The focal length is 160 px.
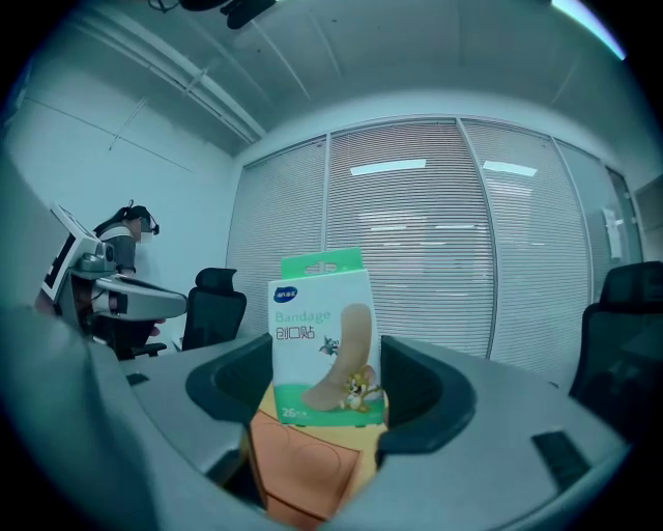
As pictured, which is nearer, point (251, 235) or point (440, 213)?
point (440, 213)

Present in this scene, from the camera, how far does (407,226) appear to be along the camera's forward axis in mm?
896

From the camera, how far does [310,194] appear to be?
1.184 metres

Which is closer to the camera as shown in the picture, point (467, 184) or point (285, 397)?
point (285, 397)

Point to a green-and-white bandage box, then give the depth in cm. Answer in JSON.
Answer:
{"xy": [321, 332], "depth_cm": 8.0}

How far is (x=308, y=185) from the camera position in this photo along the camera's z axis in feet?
3.948

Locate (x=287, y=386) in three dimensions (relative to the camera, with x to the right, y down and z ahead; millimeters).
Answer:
(-28, 77, 80)

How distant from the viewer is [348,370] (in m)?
0.075

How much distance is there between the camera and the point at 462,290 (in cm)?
74.1

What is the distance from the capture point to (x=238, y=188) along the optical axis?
1538 mm

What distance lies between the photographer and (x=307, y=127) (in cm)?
129.8

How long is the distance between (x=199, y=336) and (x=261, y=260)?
2.454 feet

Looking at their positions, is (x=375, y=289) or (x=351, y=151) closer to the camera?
(x=375, y=289)

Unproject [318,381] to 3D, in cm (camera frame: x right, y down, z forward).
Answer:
(-0.8, 7.0, 7.9)

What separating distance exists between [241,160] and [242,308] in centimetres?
180.3

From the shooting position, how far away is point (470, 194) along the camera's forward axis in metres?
0.762

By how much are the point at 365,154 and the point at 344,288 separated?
51.38 inches

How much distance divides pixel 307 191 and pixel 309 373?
1302 millimetres
